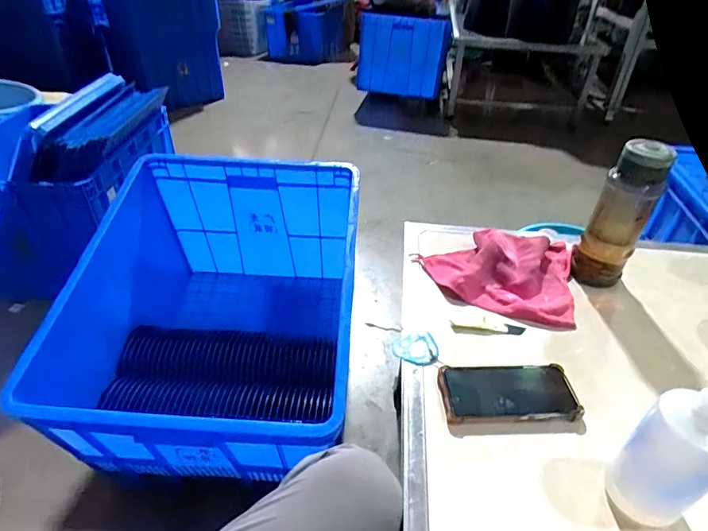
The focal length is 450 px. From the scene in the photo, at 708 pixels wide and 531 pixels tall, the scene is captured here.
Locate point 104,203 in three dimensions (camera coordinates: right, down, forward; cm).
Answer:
(-65.5, -16.2, 118.1)

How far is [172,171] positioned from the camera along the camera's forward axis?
1.017 meters

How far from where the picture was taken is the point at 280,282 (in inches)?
50.22

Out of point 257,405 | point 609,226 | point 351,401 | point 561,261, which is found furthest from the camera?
point 351,401

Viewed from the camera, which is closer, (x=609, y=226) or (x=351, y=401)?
(x=609, y=226)

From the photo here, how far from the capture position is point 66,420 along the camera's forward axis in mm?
636

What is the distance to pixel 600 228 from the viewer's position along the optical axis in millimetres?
697

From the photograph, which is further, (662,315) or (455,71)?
(455,71)

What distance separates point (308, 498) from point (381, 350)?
82.5 centimetres

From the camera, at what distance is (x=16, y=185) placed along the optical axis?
3.647ft

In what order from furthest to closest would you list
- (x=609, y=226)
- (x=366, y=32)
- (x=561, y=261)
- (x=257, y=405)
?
(x=366, y=32) → (x=257, y=405) → (x=561, y=261) → (x=609, y=226)

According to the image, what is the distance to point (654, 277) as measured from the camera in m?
0.759

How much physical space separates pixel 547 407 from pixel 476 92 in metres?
2.457

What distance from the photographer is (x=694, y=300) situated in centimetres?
72.7

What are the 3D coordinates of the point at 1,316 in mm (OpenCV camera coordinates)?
(-1049, 153, 1340)

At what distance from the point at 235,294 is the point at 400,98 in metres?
1.721

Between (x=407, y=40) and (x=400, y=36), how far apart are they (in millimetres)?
47

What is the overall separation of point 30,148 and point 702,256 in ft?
5.430

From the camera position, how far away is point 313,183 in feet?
3.276

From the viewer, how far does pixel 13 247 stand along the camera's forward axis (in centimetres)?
128.1

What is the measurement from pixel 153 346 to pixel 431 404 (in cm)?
65.0

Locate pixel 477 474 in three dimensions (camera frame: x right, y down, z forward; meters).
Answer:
(0.134, 0.226, 0.488)

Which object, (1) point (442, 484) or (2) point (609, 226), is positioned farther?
(2) point (609, 226)
